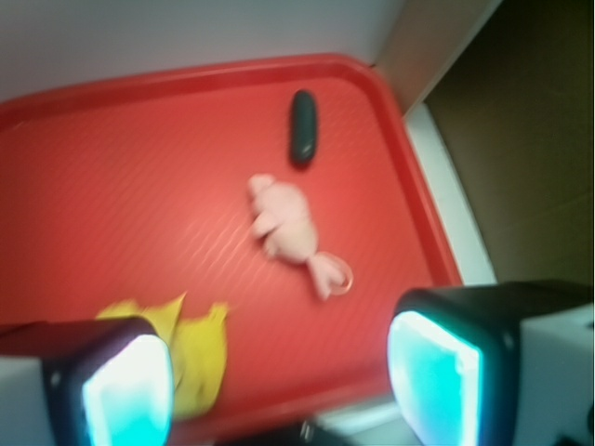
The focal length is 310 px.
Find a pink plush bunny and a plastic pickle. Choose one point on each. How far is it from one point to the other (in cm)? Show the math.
Pink plush bunny: pixel (287, 229), depth ≈ 23.2 cm
Plastic pickle: pixel (303, 125), depth ≈ 26.6 cm
Gap across the image ≈ 9.1 cm
Depth gap = 26.6 - 23.2 = 3.4 cm
Total distance = √(gap across the image² + depth gap²) = √(9.1² + 3.4²) = 9.7 cm
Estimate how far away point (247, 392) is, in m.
0.22
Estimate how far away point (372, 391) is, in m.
0.22
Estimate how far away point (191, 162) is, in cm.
26.5
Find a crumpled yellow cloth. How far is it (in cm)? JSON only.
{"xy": [191, 357], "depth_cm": 21.4}
